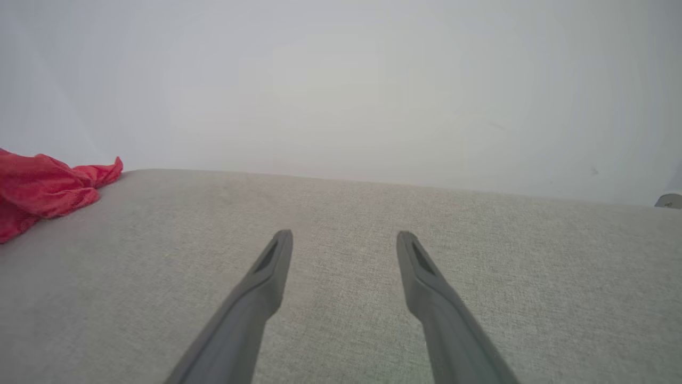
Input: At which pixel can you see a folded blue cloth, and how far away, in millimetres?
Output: no folded blue cloth in view
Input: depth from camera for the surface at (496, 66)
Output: 352 mm
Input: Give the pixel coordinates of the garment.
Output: (42, 187)
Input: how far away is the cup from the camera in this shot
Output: no cup in view
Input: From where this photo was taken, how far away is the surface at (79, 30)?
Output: 557 mm
